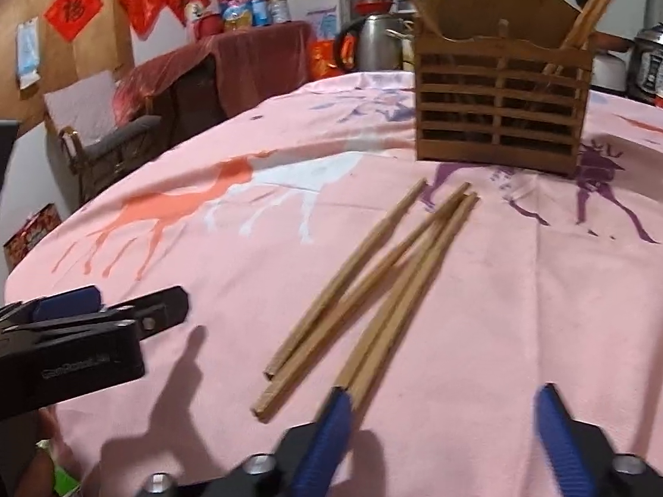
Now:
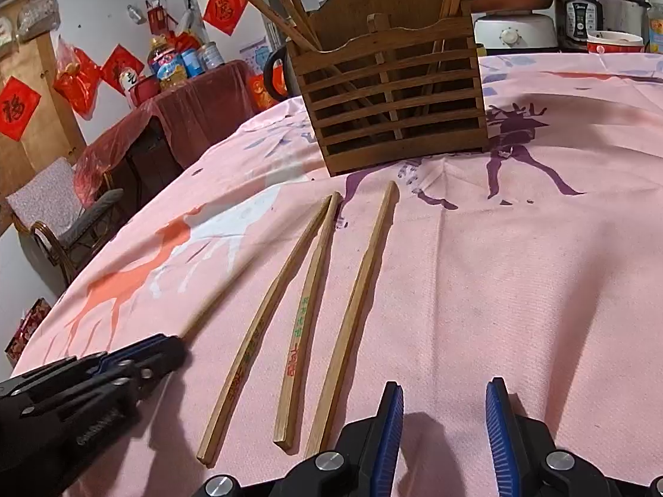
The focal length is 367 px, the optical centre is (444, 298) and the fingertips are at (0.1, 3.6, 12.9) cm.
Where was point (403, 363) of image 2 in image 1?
[505, 354]
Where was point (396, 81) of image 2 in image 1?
[507, 89]
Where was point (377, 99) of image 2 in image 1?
[481, 100]
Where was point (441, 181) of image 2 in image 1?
[532, 195]
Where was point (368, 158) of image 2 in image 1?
[460, 152]
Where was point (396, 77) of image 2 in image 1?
[505, 84]
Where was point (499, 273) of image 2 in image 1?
[592, 295]
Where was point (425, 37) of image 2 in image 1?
[548, 57]
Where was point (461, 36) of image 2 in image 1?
[577, 66]
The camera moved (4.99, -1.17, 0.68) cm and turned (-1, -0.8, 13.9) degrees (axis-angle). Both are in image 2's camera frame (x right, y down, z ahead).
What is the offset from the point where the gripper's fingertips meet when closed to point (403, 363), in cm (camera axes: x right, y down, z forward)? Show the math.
Same point in image 1: (505, 354)
Lens distortion: small
Corrected for the turn = (505, 354) rotated by (1, 0.8, -13.9) degrees = (521, 331)
Shift in x = 521 − 403 = 118 px
Pixels from centre = 521 − 444 = 77 px
Depth = (focal length × move right − pixels from centre × move ahead) ÷ shift = (367 × 4.99 − 77 × 0.68) ÷ 118 = (1831.33 − 52.36) ÷ 118 = 1778.97 ÷ 118 = 15.1 cm
Right of the camera = (x − centre x) × depth ÷ focal length = (403 − 444) × 15.1 ÷ 367 = -1.7 cm
Down from the camera = (y − centre y) × depth ÷ focal length = (363 − 298) × 15.1 ÷ 367 = 2.7 cm
From the fingertips = (right, down, depth) − fingertips = (-1.7, 2.7, 15.1) − (0.1, 3.6, 12.9) = (-1.8, -0.9, 2.2) cm
Between the fingers? no
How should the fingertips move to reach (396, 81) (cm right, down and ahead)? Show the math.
Same point in image 1: (507, 89)
Lens distortion: too large to triangulate
Depth ≈ 24.6 cm
Right of the camera ≈ -3.8 cm
Down from the camera ≈ -16.7 cm
From the fingertips = (right, down, depth) − fingertips = (-3.8, -16.7, 24.6) − (0.1, 3.6, 12.9) = (-3.9, -20.3, 11.7) cm
Between the fingers? no
